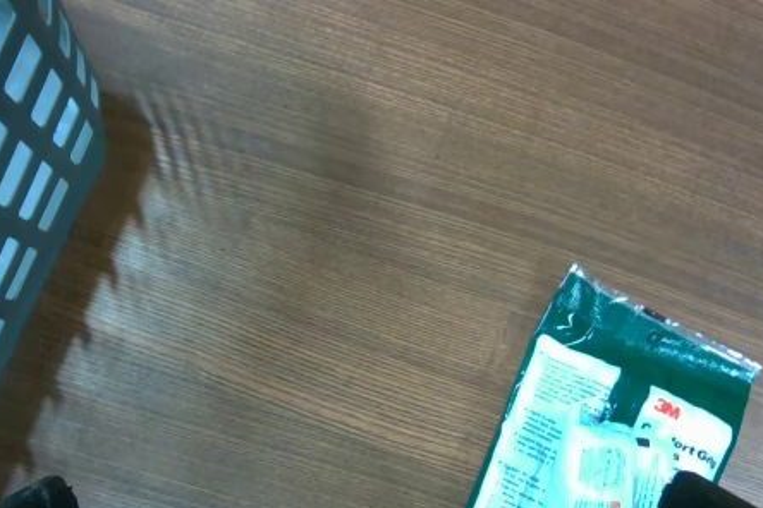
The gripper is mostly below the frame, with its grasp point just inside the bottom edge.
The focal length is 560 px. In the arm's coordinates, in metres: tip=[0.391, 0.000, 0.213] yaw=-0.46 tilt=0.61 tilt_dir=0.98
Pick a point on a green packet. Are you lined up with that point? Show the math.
Green packet: at (619, 368)
Where the gripper would land if lowered vertically: (331, 426)
Offset right in the image ≈ 0.165 m
Offset up in the image ≈ 0.035 m
Image right, in the arm's axes = (cos(yaw), sin(yaw)) = (cos(-0.46), sin(-0.46)) = (0.896, -0.444)
Image up, in the arm's axes = (-sin(yaw), cos(yaw)) = (0.444, 0.896)
Move = offset right × image right + offset up × image up = 0.165 × (0.896, -0.444) + 0.035 × (0.444, 0.896) = (0.163, -0.042) m
Target = tip + move = (0.391, 0.000) + (0.163, -0.042) = (0.554, -0.042) m
Length of the move = √(0.163² + (-0.042)²) = 0.168 m
Lined up (within 0.02 m)? 0.168 ≥ 0.02, so no
